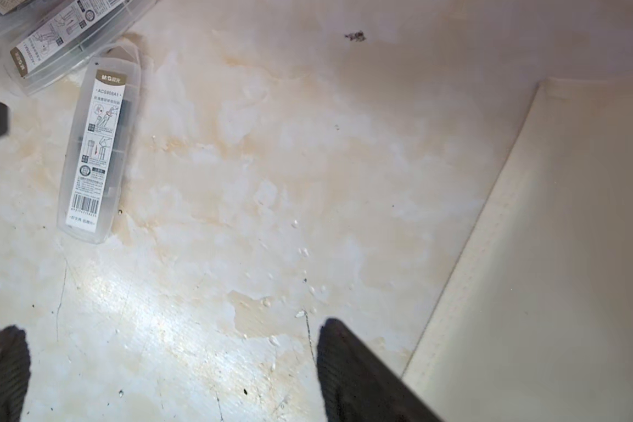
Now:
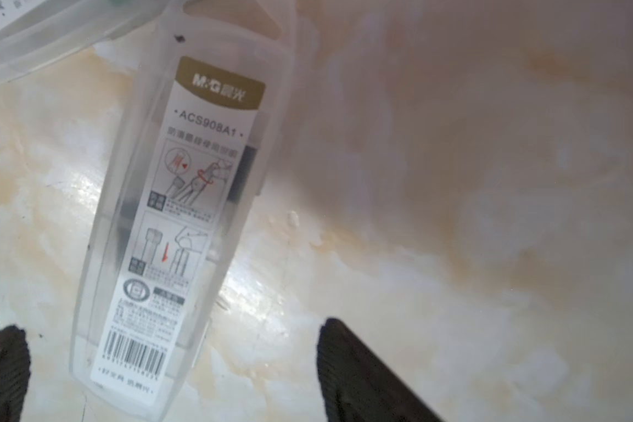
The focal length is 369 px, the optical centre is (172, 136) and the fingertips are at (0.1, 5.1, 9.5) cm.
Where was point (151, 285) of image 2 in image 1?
[91, 166]
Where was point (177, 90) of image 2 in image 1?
[96, 82]
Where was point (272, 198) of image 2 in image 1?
[144, 130]
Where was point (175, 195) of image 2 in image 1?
[98, 123]
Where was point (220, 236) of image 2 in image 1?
[119, 143]
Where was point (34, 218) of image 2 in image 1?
[43, 160]
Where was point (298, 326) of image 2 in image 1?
[164, 192]
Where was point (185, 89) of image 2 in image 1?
[99, 81]
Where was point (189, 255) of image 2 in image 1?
[105, 149]
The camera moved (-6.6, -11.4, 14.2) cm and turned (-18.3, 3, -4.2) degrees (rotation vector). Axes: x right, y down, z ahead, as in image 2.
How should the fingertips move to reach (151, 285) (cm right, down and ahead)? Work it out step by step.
In image 1: (91, 166)
Lens distortion: small
With the camera's turn undone = (91, 166) rotated by (18.3, -3, 4.2) degrees = (70, 39)
Parallax in y = 39 - 285 = -246 px
Pixels from centre = 39 - 136 = -97 px
Depth = (focal length * move down - pixels from centre * move ahead) / parallax = (369 * (-11.4) - (-97) * 14.2) / (-246) = (-4206.6 - (-1377.4)) / (-246) = -2829.2 / (-246) = 11.5 cm
Right of the camera: about -0.7 cm
Down from the camera: about 4.3 cm
Offset = (right, down, depth) - fingertips = (-0.7, 4.3, 11.5) - (0.1, 5.1, 9.5) = (-0.8, -0.8, 2.0) cm
Is that point where the fingertips would close? no
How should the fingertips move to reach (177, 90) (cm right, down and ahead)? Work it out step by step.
In image 1: (96, 82)
Lens distortion: small
With the camera's turn undone = (96, 82) rotated by (18.3, -3, 4.2) degrees = (75, -58)
Parallax in y = -58 - 90 = -148 px
Pixels from centre = -58 - 136 = -194 px
Depth = (focal length * move down - pixels from centre * move ahead) / parallax = (369 * (-11.4) - (-194) * 14.2) / (-148) = (-4206.6 - (-2754.8)) / (-148) = -1451.8 / (-148) = 9.8 cm
Right of the camera = (x - centre x) * depth / focal length = (177 - 172) * 9.8 / 369 = 0.1 cm
Down from the camera = (y - centre y) * depth / focal length = (90 - 136) * 9.8 / 369 = -1.2 cm
Offset = (right, down, depth) - fingertips = (0.1, -1.2, 9.8) - (0.1, 5.1, 9.5) = (0.0, -6.3, 0.3) cm
Is that point where the fingertips would close? no
